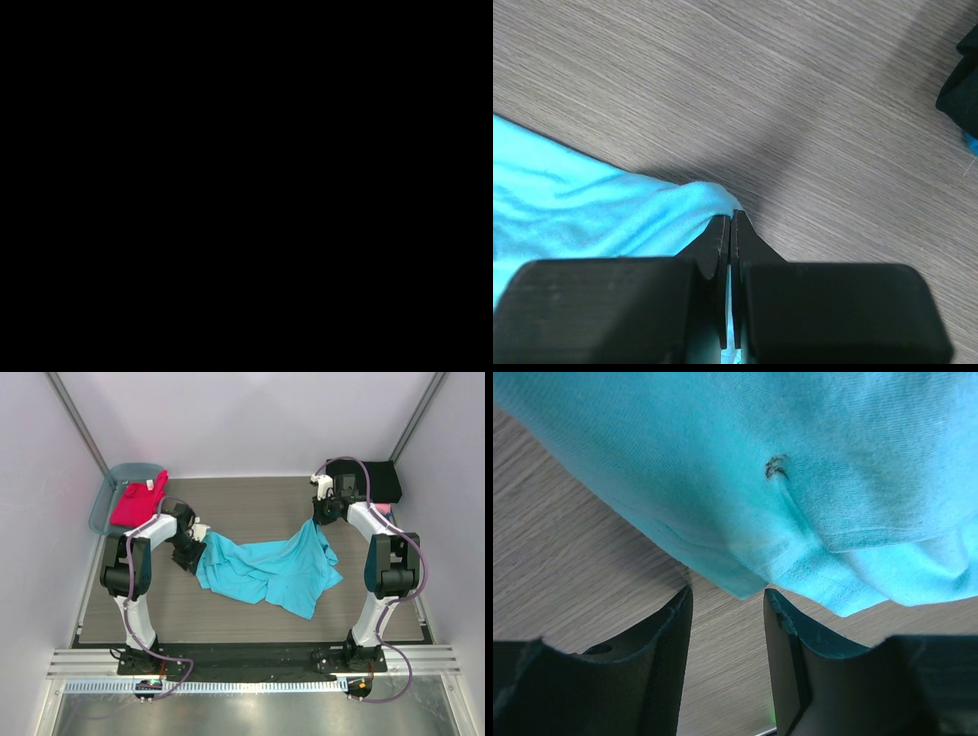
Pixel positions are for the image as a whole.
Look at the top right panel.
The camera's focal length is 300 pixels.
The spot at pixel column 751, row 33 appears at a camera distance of 20.6 centimeters.
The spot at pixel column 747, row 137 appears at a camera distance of 21.7 centimeters.
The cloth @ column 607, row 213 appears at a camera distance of 22.3 centimeters.
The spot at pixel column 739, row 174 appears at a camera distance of 22.2 centimeters.
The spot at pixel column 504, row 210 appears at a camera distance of 23.2 centimeters.
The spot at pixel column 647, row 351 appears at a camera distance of 2.9 centimeters.
